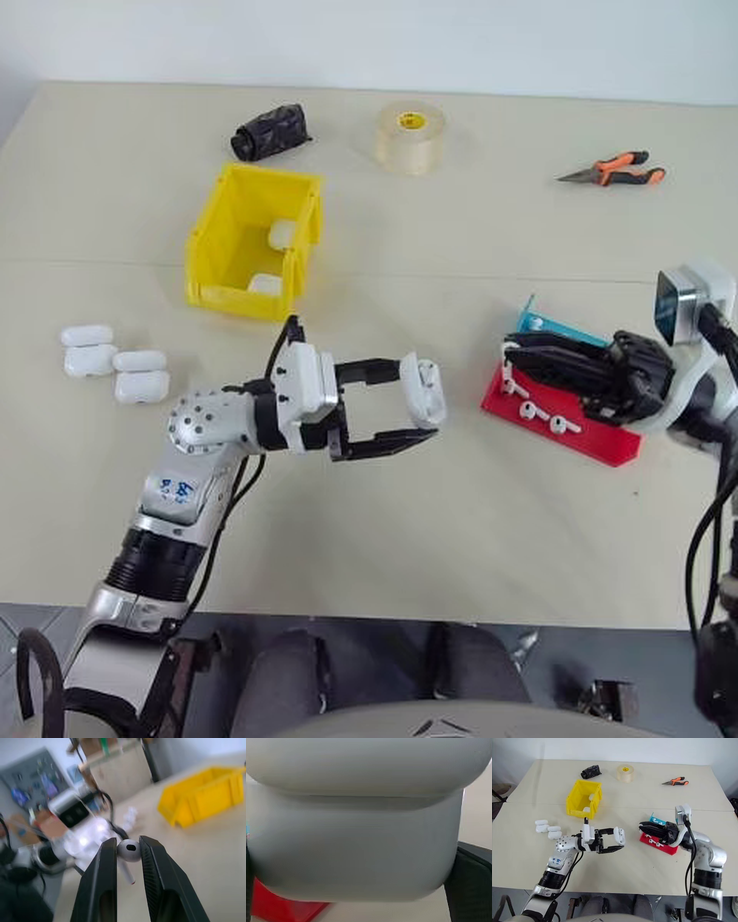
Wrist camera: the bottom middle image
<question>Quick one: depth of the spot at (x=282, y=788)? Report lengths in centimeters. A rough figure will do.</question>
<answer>8 cm</answer>
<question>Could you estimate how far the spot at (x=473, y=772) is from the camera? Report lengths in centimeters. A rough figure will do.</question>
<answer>8 cm</answer>
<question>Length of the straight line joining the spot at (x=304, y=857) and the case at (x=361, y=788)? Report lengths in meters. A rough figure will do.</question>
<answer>0.02 m</answer>
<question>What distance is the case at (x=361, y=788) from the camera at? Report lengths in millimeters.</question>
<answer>74 mm</answer>
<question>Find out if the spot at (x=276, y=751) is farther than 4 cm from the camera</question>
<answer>yes</answer>
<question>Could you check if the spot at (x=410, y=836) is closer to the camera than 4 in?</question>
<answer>yes</answer>
